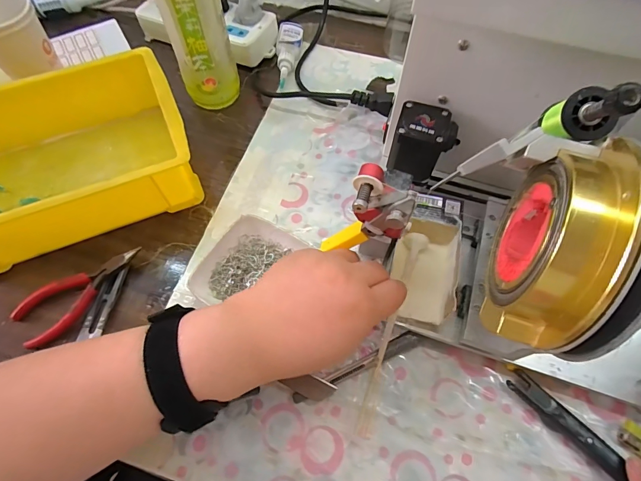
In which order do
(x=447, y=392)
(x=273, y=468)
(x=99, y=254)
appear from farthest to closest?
(x=99, y=254)
(x=447, y=392)
(x=273, y=468)

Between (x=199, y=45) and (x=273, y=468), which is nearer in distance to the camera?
(x=273, y=468)

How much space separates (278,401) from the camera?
0.988 ft

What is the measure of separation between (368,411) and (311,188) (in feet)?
0.755

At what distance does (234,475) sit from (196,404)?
0.086 metres

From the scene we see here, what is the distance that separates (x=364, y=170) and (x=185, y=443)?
0.253 m

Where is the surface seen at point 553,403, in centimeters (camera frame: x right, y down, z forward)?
(18.8, 13.2, 29.2)

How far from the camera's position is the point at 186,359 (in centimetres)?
21.4

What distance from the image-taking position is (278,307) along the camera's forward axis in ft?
0.752

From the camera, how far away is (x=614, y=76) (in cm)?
23.5

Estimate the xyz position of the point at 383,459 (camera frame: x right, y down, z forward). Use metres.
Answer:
(0.050, 0.172, 0.285)

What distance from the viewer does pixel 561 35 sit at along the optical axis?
0.247 metres

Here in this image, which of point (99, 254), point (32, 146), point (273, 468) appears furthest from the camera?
point (32, 146)

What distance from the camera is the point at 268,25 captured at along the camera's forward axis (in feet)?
1.562

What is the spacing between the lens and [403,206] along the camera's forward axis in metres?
0.224

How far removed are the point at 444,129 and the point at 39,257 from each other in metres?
0.402

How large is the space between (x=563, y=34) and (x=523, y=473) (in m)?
0.319

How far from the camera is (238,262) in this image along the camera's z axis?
346 millimetres

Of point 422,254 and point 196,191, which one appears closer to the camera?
point 422,254

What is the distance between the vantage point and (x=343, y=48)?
0.514 meters

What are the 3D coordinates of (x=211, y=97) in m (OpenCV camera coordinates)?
(-0.132, -0.173, 0.437)

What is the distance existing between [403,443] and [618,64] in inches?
12.06

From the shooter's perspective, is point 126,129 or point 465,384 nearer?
point 465,384
